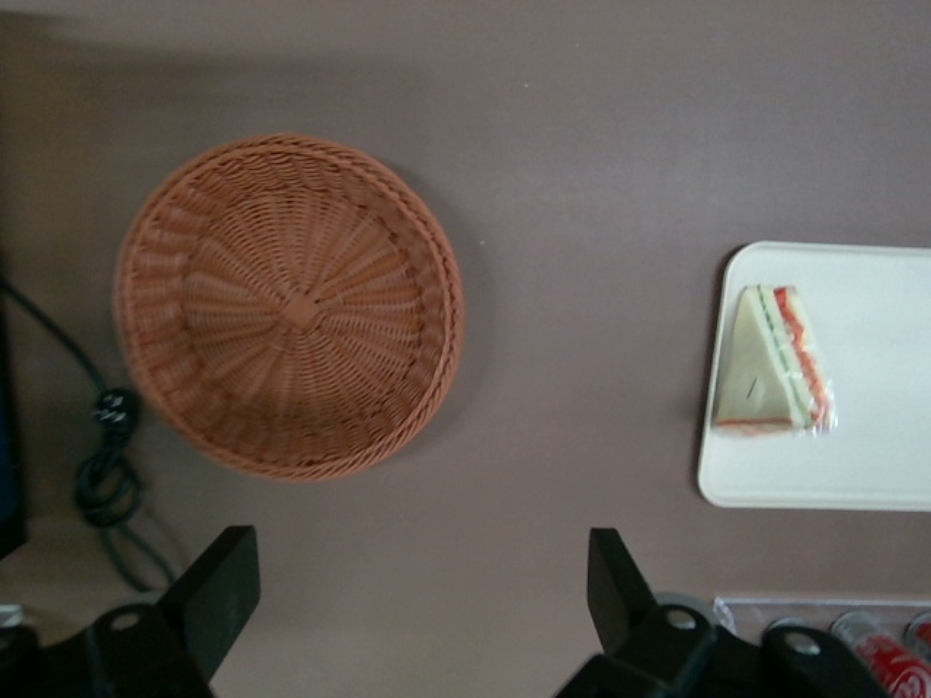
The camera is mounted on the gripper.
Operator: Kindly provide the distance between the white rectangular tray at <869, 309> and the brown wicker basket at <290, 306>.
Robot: Between the white rectangular tray at <869, 309> and the brown wicker basket at <290, 306>, the distance is 553 mm.
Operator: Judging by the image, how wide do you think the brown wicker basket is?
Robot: The estimated width of the brown wicker basket is 290 mm.
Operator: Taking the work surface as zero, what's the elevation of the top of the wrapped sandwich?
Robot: Measured up from the work surface, the highest point of the wrapped sandwich is at 90 mm.
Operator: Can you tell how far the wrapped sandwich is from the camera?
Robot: The distance between the lens and the wrapped sandwich is 507 mm.
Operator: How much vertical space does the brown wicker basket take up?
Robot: The brown wicker basket stands 59 mm high.
